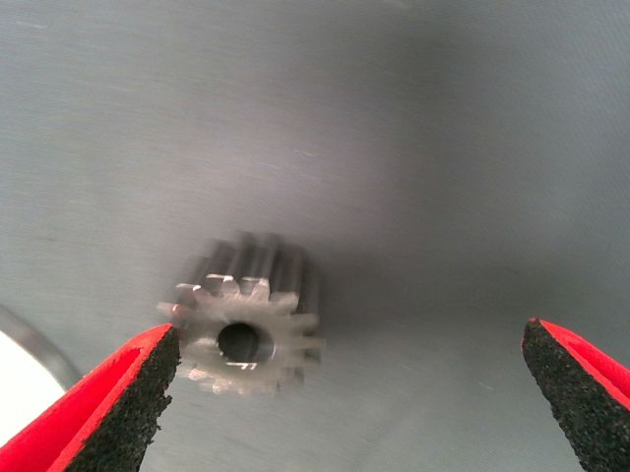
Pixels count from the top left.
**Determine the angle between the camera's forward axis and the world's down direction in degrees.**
26°

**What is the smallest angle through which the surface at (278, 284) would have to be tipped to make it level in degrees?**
89°

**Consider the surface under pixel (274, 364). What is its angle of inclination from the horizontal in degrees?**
7°

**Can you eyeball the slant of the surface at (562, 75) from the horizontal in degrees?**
0°

